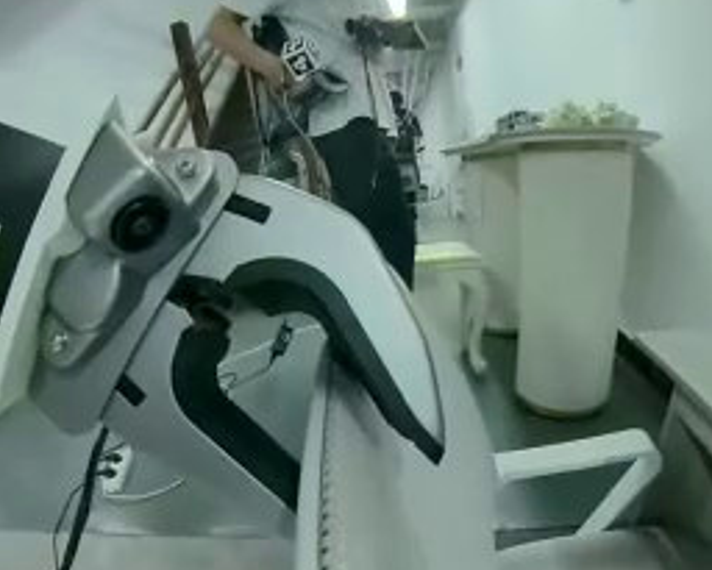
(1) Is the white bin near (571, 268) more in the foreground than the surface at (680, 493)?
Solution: no
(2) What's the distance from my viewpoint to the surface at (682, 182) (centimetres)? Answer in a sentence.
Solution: The surface at (682, 182) has a depth from the camera of 108.6 centimetres.
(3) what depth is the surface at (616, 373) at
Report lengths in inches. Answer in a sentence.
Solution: The surface at (616, 373) lies at roughly 51.3 inches from the camera.
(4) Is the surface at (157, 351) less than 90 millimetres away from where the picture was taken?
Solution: no
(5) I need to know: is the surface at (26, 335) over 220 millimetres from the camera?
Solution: no
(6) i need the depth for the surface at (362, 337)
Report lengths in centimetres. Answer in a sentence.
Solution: In camera coordinates, the surface at (362, 337) has a depth of 13.5 centimetres.
